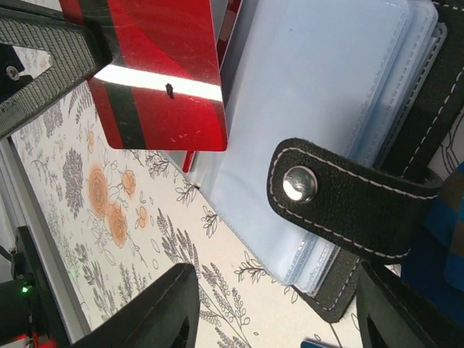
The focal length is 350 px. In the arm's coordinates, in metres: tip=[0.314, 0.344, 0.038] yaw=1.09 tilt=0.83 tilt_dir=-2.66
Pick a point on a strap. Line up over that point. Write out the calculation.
Strap: pixel (335, 199)
Spot straight below the gripper: (328, 263)
Gap right in the image ≈ 0.017 m
Gap up in the image ≈ 0.024 m
Image right, in the arm's axes = (cos(yaw), sin(yaw)) = (cos(1.09), sin(1.09)) = (0.462, 0.887)
Image up, in the arm's axes = (-sin(yaw), cos(yaw)) = (-0.887, 0.462)
Move = gap right × image right + gap up × image up = 0.017 × (0.462, 0.887) + 0.024 × (-0.887, 0.462) = (-0.013, 0.026) m
Goal = tip + move = (0.314, 0.344) + (-0.013, 0.026) = (0.301, 0.370) m
Length of the move = √((-0.013)² + 0.026²) = 0.029 m
Lined up before moving (within 0.02 m)? 0.029 ≥ 0.02, so no
